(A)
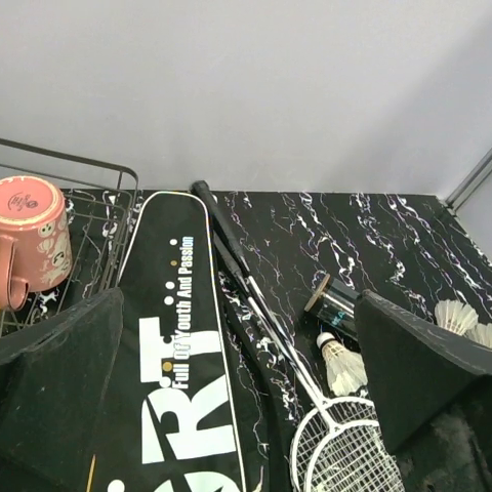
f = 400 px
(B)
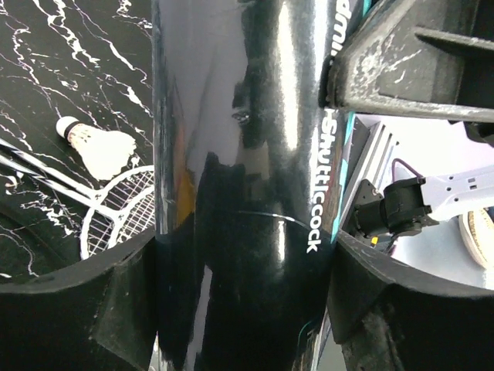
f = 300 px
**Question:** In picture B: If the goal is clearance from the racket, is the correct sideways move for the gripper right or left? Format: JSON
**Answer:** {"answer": "right"}

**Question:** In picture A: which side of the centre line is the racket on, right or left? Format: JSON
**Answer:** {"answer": "right"}

